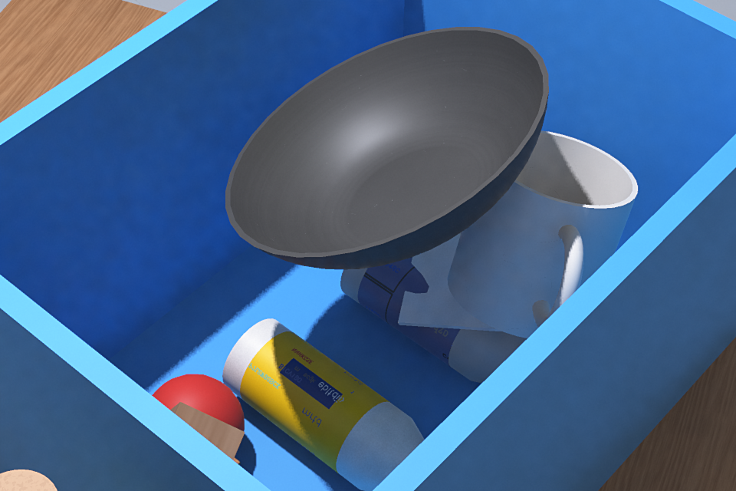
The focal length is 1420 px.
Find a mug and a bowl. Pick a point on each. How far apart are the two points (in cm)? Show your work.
Mug: at (543, 235), depth ≈ 76.0 cm
Bowl: at (391, 149), depth ≈ 81.6 cm
Difference across the image ≈ 9.5 cm
Depth difference = 81.6 - 76.0 = 5.6 cm
Straight-line distance = √(difference across the image² + depth difference²) = √(9.5² + 5.6²) = 11.0 cm
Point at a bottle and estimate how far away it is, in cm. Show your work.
Pixel: (320, 404)
Edges: (293, 439), (345, 371)
Span in pixels = √((345 - 293)² + (439 - 371)²) = 86 px
Actual span ≈ 5.0 cm
Depth = focal length × actual span / span in pixels = 1420 × 5.0 / 86 = 82.6 cm
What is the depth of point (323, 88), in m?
0.827
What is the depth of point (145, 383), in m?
0.888
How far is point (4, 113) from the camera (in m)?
1.052
